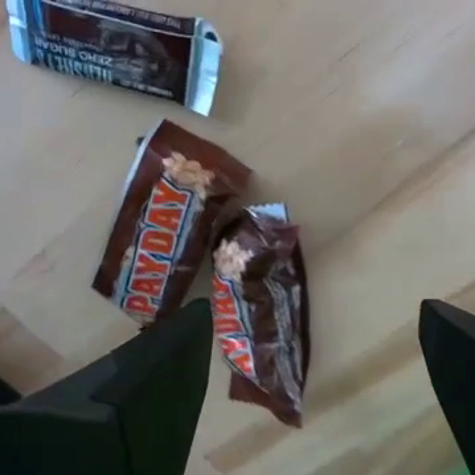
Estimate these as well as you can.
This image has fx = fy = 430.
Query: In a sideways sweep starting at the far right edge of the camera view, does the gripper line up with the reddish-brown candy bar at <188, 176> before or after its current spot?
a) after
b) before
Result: a
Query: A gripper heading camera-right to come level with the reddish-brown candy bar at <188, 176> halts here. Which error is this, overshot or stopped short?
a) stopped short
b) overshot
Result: b
